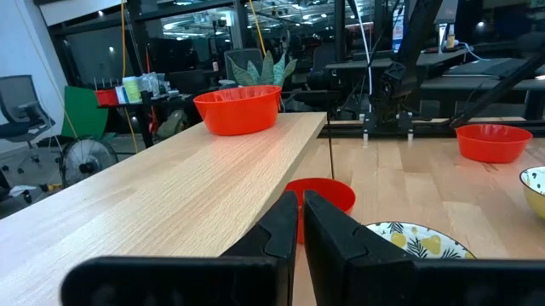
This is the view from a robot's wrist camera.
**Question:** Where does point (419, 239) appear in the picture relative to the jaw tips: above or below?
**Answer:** below

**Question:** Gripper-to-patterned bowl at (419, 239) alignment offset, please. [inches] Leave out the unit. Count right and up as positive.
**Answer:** 5.7, -5.1

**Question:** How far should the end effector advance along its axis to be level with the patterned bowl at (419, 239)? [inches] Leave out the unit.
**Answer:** 5.9

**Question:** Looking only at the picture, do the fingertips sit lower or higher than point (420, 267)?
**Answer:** higher

